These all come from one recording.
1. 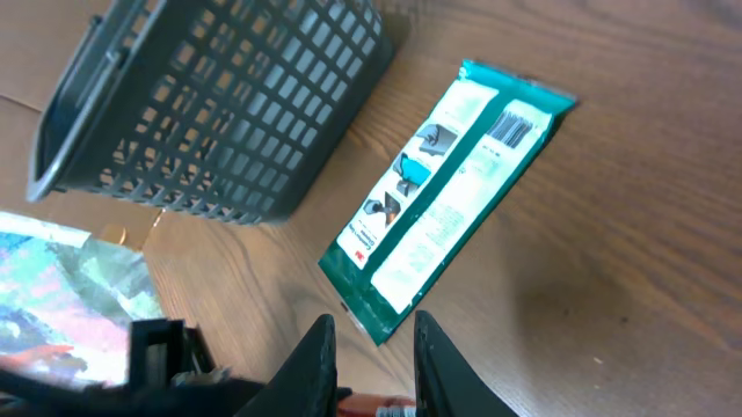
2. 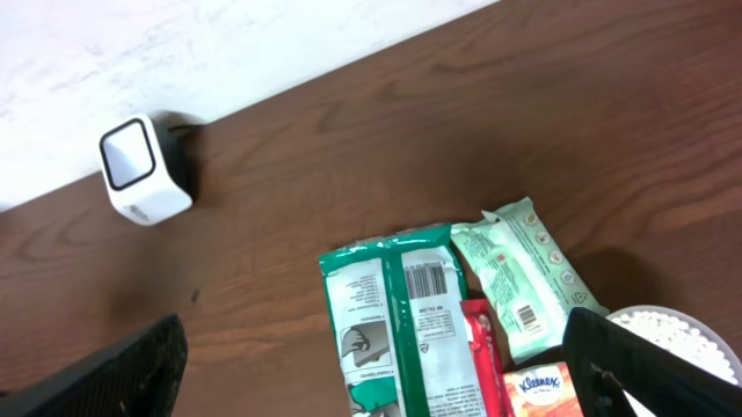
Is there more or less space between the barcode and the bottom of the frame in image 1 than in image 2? More.
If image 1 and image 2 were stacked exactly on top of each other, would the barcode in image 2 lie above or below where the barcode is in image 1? Below.
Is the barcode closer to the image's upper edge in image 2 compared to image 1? No.
